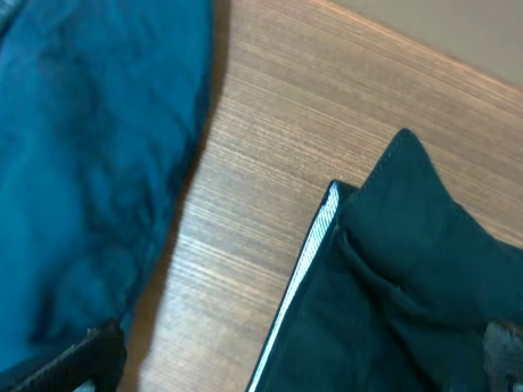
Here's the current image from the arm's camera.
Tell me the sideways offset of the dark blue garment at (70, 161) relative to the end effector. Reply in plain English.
11.7 cm left to line up with the dark blue garment at (70, 161).
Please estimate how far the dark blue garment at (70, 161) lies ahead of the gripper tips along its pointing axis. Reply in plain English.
10.1 cm in the pointing direction.
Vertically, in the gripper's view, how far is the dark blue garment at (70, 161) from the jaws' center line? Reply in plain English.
Jog 1.2 cm up.
